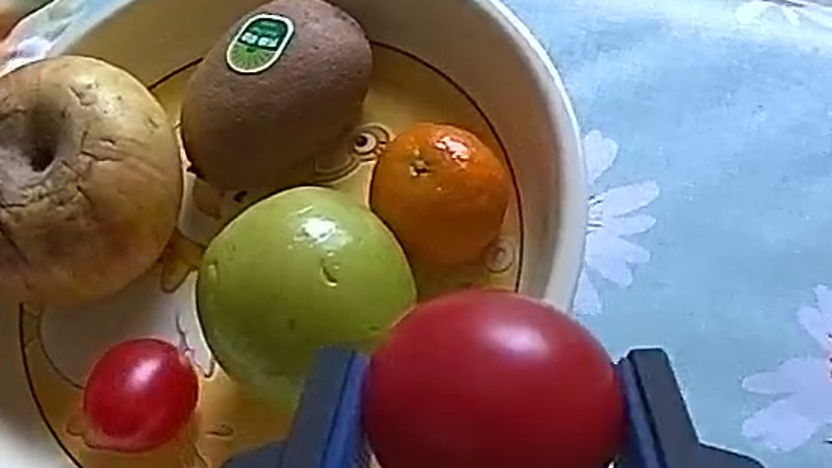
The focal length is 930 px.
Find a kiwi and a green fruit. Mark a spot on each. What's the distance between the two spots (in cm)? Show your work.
Kiwi: pixel (268, 100), depth ≈ 25.7 cm
Green fruit: pixel (301, 276), depth ≈ 20.4 cm
Gap across the image ≈ 4.7 cm
Depth gap = 25.7 - 20.4 = 5.3 cm
Distance = sqrt(gap across the image^2 + depth gap^2) = sqrt(4.7^2 + 5.3^2) = 7.1 cm
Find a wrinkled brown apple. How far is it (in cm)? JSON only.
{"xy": [59, 181], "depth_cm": 22.4}
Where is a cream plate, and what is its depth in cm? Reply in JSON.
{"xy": [452, 59], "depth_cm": 28.2}
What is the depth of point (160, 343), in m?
0.235
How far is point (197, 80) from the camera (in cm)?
26.7
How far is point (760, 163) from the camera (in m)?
0.264
